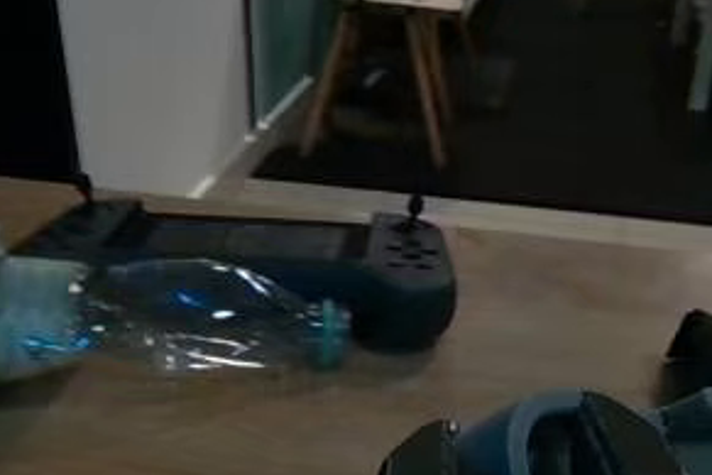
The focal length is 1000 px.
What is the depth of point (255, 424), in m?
0.379
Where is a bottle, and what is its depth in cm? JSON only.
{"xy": [177, 314], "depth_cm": 40.9}
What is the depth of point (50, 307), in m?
0.376
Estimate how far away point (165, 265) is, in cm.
40.9
